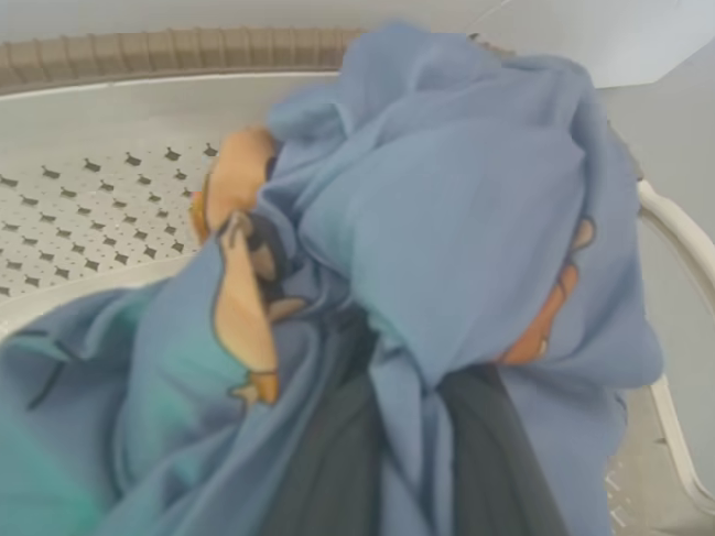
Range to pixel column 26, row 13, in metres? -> Roughly 0.149 metres from the viewpoint.
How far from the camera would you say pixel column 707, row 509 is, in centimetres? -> Close to 14.6 centimetres.
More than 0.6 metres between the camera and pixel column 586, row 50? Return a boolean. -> False
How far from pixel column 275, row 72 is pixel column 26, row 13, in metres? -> The distance is about 0.069 metres.
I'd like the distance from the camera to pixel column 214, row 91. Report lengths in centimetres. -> 14.7 centimetres, roughly.
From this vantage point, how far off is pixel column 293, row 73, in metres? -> Around 0.148 metres.
